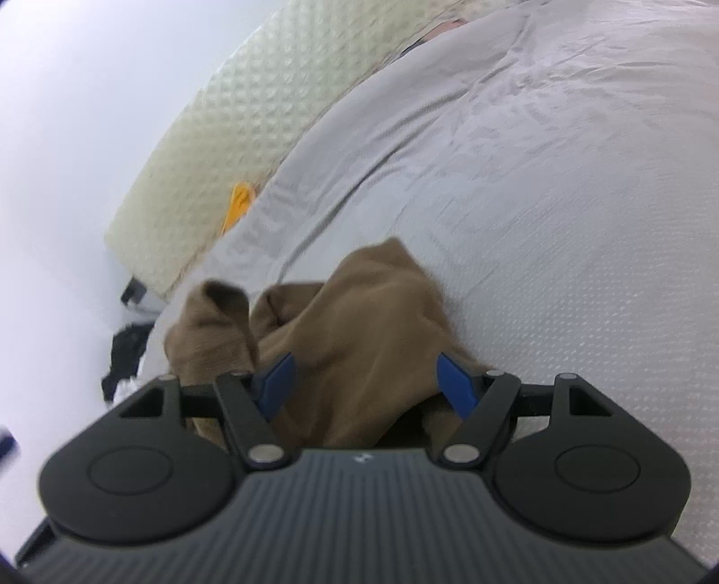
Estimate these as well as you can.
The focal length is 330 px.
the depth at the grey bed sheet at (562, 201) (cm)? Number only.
29.1
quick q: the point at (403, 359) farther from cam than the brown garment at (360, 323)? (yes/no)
No.
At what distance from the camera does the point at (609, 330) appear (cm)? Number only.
19.1
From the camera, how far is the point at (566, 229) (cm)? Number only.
27.0
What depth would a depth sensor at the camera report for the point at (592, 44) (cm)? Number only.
41.5
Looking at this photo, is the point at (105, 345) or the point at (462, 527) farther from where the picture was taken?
point at (105, 345)
